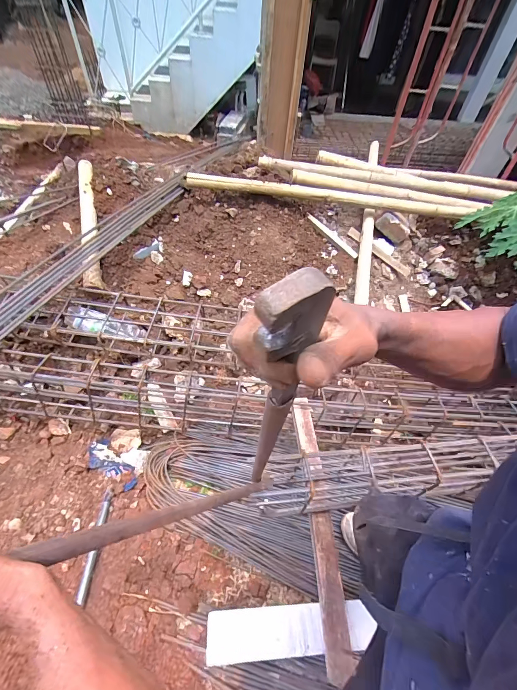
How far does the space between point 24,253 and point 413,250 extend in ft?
6.021

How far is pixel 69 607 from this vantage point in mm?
249

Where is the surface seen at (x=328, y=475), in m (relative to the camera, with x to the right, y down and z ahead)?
(0.201, 0.375, 0.919)

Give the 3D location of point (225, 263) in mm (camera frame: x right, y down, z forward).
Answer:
(-155, -388, 1515)

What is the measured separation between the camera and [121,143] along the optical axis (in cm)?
227.9

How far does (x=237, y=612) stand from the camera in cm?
80.6

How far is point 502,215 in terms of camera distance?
129.4 cm

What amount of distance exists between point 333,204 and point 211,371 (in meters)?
1.036

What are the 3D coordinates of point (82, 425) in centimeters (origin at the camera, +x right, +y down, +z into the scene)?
(-66.0, 30.3, 119.5)

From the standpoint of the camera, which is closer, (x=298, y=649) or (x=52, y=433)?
(x=298, y=649)

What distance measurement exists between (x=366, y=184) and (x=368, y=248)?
33.1 centimetres

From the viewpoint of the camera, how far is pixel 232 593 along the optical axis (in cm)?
98.7

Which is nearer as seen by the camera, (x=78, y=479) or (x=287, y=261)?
(x=78, y=479)

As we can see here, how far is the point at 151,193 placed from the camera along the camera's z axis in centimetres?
161.9

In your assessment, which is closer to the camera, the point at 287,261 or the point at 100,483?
the point at 100,483

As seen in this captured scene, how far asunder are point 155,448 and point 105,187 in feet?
3.973

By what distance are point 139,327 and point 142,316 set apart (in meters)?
0.056

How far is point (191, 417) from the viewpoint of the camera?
3.855 feet

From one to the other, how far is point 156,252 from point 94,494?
1.021 meters

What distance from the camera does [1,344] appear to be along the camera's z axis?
3.773 ft

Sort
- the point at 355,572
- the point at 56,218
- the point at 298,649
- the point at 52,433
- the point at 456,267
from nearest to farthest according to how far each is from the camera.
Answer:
1. the point at 298,649
2. the point at 355,572
3. the point at 52,433
4. the point at 56,218
5. the point at 456,267

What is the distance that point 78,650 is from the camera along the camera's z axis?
0.222m

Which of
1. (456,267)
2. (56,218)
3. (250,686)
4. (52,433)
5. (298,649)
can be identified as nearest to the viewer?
(298,649)
